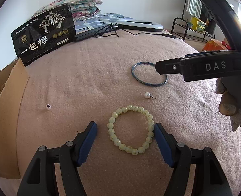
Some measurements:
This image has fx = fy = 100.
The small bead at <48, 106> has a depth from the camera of 0.130 meters.
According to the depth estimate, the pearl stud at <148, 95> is 0.142 meters from the camera.
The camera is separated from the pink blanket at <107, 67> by 0.193 meters.
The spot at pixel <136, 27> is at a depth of 0.363 meters.
